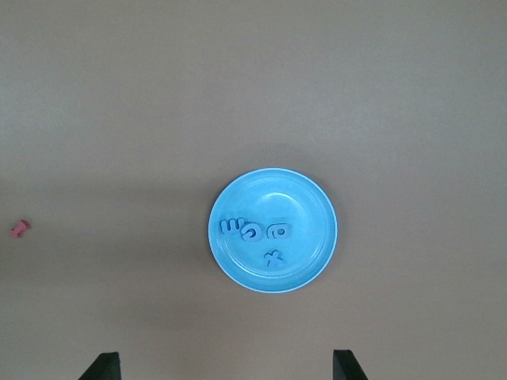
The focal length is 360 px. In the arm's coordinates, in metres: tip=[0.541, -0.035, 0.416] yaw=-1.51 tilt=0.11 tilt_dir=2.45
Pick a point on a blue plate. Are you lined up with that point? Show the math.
Blue plate: pixel (272, 219)
Where the gripper would land: (260, 211)
Gap right in the picture: about 0.017 m
Gap up in the picture: about -0.013 m
Picture right, in the arm's axes = (cos(yaw), sin(yaw)) = (cos(-1.51), sin(-1.51)) = (0.061, -0.998)
Picture up, in the arm's axes = (-sin(yaw), cos(yaw)) = (0.998, 0.061)
Move = gap right * picture right + gap up * picture up = 0.017 * (0.061, -0.998) + (-0.013) * (0.998, 0.061) = (-0.012, -0.018) m
New position = tip + move = (0.541, -0.035) + (-0.012, -0.018) = (0.529, -0.053) m
Length of the move = sqrt((-0.012)^2 + (-0.018)^2) = 0.022 m
Lined up (within 0.02 m)? 0.022 >= 0.02, so no
